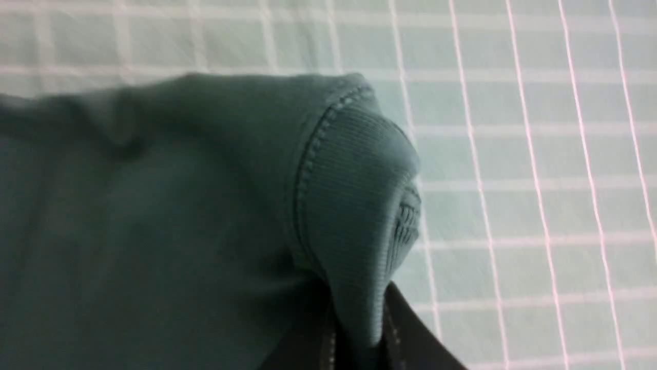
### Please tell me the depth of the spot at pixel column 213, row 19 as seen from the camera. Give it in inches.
Approximately 11.6 inches.

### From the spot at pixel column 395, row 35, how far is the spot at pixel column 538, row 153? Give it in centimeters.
They're about 13.2 centimeters apart.

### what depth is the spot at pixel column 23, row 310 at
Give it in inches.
Estimated at 8.8 inches.

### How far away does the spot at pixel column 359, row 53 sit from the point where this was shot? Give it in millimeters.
I'd say 313 millimeters.

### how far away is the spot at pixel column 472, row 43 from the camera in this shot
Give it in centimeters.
About 33.1 centimeters.

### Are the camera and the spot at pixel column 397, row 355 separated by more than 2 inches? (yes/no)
Yes.

